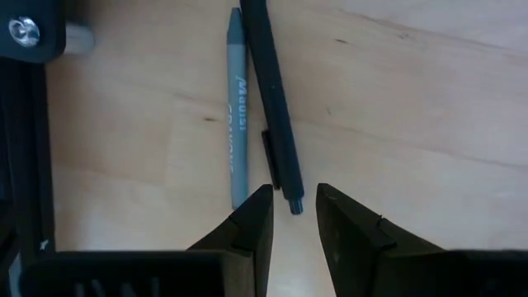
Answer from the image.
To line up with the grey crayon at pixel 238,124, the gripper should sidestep left.
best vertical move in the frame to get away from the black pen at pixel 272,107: down
